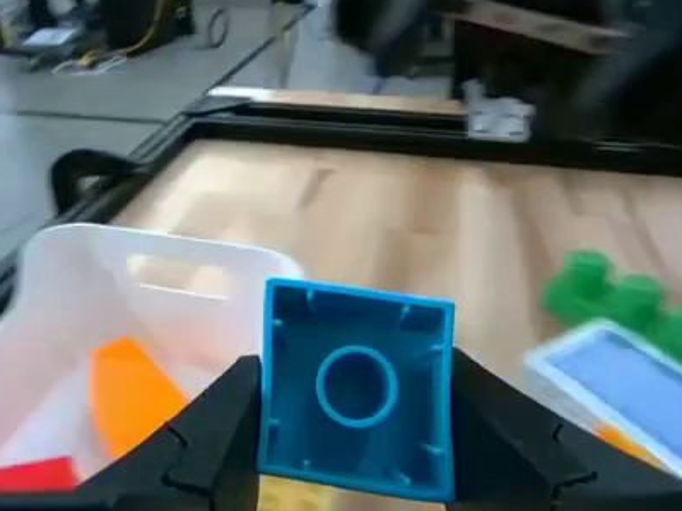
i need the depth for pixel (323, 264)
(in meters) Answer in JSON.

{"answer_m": 0.388}

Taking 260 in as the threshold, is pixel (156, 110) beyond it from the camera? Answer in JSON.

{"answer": false}

